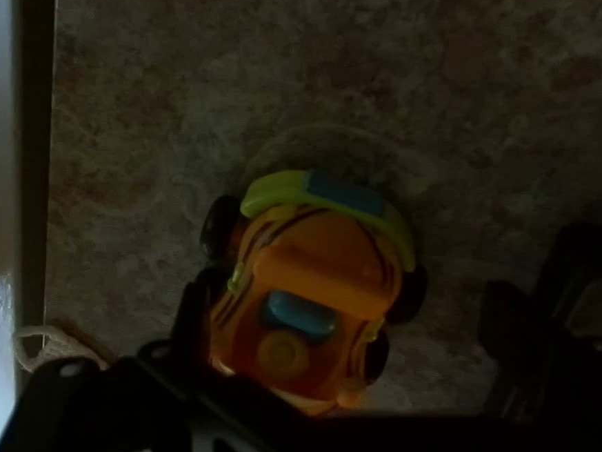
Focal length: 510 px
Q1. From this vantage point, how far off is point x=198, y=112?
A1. About 21.2cm.

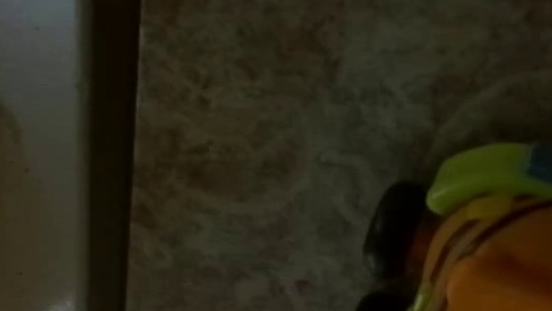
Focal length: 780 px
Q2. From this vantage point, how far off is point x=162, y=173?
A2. About 26.8cm.

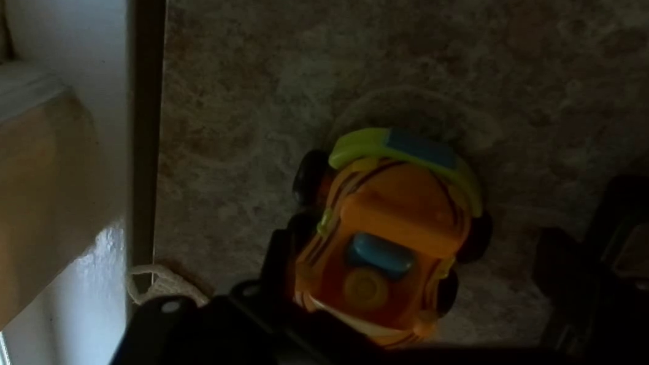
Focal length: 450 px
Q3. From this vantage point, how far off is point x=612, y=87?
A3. About 18.6cm.

